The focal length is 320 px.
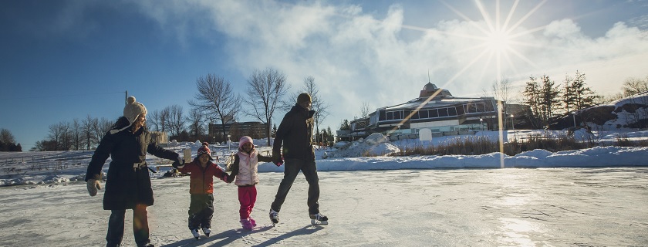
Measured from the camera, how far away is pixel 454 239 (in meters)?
2.96

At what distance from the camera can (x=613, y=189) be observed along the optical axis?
5469 mm

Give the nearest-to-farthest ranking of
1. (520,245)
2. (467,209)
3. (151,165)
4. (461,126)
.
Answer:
(520,245), (467,209), (151,165), (461,126)

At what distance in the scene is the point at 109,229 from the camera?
111 inches

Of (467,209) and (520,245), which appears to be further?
(467,209)

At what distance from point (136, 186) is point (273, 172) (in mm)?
11584

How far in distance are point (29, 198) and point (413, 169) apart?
37.7ft

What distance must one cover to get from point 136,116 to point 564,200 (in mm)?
5609

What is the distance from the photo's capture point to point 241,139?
4.11 m

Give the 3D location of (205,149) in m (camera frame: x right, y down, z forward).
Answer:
(-1.40, 0.31, 3.82)

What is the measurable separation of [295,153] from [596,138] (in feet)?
58.7

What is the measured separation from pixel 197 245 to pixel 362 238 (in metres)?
1.58

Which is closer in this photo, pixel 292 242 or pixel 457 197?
pixel 292 242

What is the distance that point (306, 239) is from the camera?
3166 mm

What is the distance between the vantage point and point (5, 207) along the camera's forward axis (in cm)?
650

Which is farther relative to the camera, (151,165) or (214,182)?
(151,165)

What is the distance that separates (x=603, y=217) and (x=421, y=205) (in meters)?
2.05

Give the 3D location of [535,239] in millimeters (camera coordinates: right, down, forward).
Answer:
(1861, 1020, 2844)

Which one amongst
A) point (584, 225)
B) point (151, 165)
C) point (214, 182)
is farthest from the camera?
point (151, 165)

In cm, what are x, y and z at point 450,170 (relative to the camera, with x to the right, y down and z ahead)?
(438, 162, 1123)

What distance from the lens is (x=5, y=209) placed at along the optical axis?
6176mm

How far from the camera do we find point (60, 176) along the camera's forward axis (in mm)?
14883

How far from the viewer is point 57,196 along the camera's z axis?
8039mm
